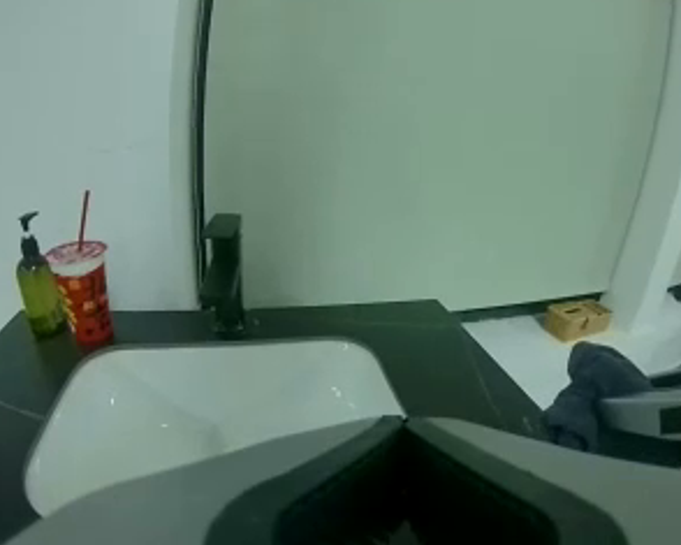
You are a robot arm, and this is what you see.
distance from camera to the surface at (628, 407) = 19.5 centimeters
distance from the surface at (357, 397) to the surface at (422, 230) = 54.8 centimeters
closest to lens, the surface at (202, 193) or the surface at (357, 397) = The surface at (357, 397)
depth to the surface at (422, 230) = 90.5 centimeters
